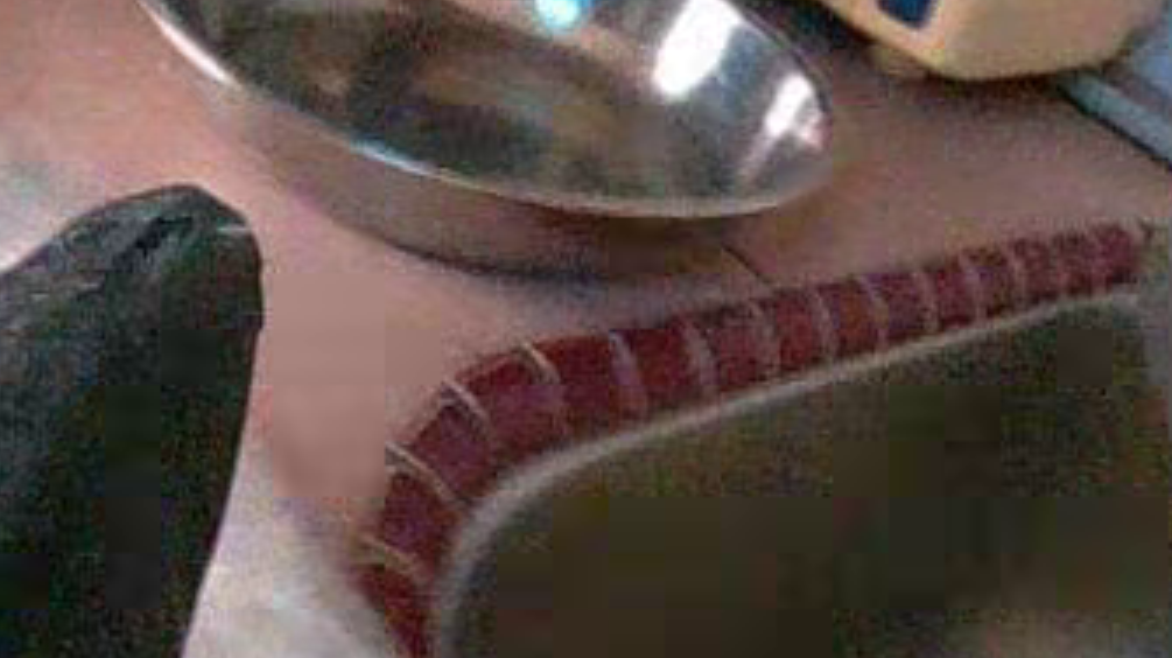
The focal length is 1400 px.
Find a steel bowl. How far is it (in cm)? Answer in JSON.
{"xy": [505, 92], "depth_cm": 35.9}
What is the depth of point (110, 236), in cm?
8.6
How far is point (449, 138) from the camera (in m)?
0.33
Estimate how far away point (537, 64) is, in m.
0.37
